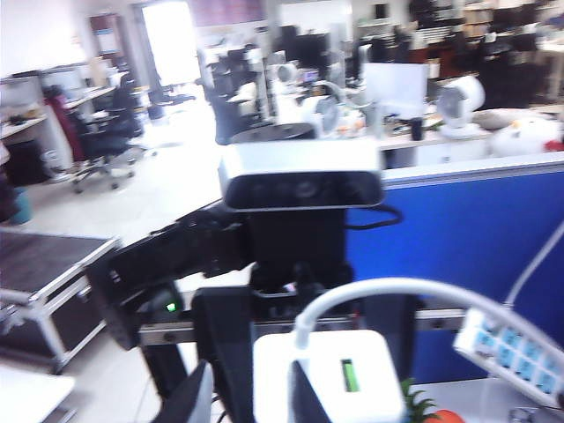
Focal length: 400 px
Prompt: Which sits further from the lens, the spot at (252, 111) or the spot at (483, 291)? Reply in plain English.
Response: The spot at (252, 111), it's more distant.

Prompt: Verify: the spot at (428, 196) has smaller depth from the camera than the spot at (91, 133).
Response: Yep.

Prompt: Give the depth of the spot at (464, 209) relative to the camera. Reply in plain English.
Response: The spot at (464, 209) sits about 0.65 m away.

Prompt: is the camera less than 7 m away from the spot at (244, 25)
Response: Yep.

